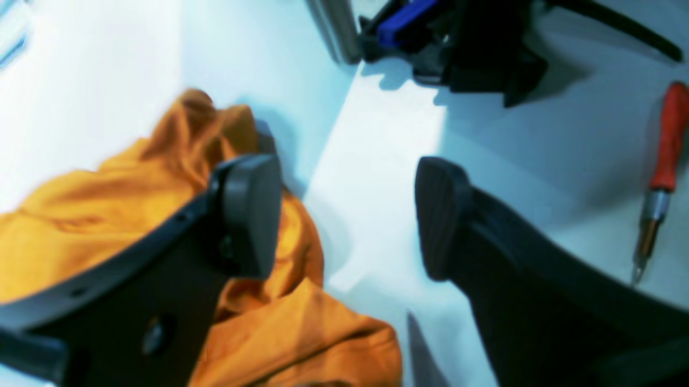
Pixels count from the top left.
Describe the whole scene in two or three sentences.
Two dark gripper jaws reach in from the bottom over a pale surface. A crumpled piece of cloth lies on the left, and a screwdriver lies on the right. At the top there is a dark object with a long bar, partly cut off by the edge of the photo.
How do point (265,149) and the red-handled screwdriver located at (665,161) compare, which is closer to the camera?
red-handled screwdriver located at (665,161)
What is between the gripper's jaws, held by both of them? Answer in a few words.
Nothing, the jaws are apart.
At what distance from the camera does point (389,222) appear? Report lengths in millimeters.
233
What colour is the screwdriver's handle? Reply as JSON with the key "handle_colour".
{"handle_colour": "red"}
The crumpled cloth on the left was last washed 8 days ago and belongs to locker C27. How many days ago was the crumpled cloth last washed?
The cloth was last washed 8 days ago.
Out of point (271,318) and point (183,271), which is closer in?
point (183,271)
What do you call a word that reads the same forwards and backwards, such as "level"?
A word that reads the same in both directions is called a palindrome.
